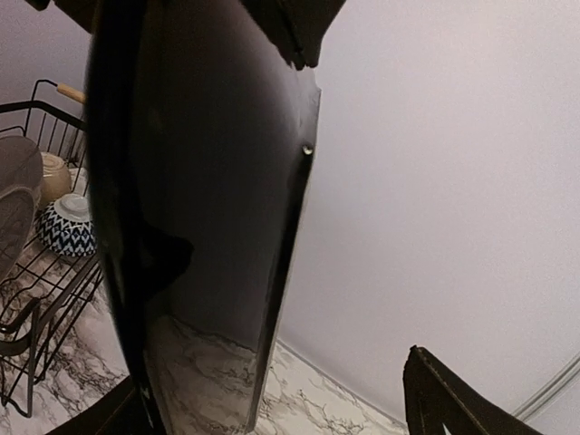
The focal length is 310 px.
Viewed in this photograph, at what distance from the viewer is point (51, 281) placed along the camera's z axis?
34.5 cm

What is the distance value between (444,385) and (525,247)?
0.516 metres

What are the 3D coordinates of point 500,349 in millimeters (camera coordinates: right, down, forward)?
(423, 259, 463)

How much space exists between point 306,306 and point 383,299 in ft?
0.454

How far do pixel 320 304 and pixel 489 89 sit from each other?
1.537 feet

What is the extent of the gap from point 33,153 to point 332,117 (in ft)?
1.382

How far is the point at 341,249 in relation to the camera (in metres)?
0.513

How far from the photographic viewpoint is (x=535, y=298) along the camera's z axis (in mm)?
429

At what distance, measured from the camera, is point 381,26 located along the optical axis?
0.422 metres

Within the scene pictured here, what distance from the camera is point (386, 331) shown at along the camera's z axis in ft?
1.699

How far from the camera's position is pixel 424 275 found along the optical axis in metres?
0.483

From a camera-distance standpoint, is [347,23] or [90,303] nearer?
[90,303]

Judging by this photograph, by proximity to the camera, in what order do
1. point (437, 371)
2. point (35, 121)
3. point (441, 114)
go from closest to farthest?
point (437, 371), point (441, 114), point (35, 121)

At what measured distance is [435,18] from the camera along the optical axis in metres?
0.393

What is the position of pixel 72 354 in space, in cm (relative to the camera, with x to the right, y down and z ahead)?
(-25.2, 16.7, 29.0)

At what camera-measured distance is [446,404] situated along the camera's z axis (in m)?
0.063

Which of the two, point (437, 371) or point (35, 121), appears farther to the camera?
point (35, 121)

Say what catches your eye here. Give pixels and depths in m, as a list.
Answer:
- blue-and-white patterned bowl (66, 227): 0.365 m
- cream bowl (54, 177): 0.393 m
